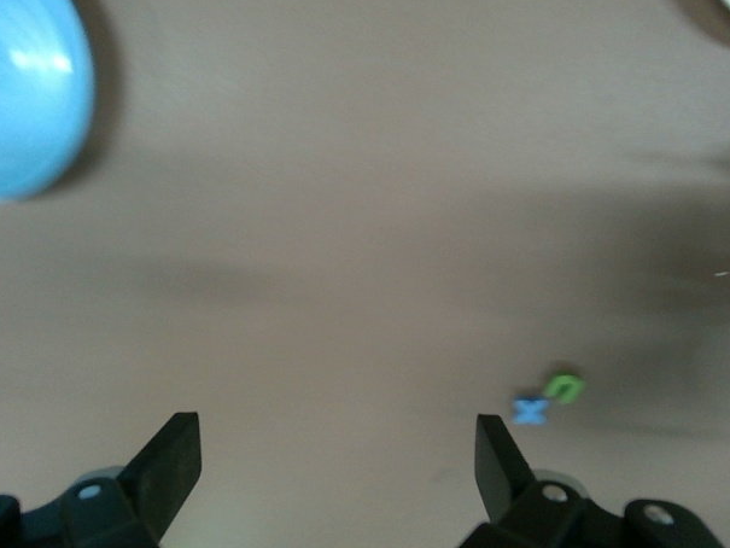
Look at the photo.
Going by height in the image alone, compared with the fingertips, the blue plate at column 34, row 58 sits higher.
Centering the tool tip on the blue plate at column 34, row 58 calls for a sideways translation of 23.5 cm to the left.
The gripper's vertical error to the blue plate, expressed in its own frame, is 19.7 cm up.
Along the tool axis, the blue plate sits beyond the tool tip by 19.4 cm.
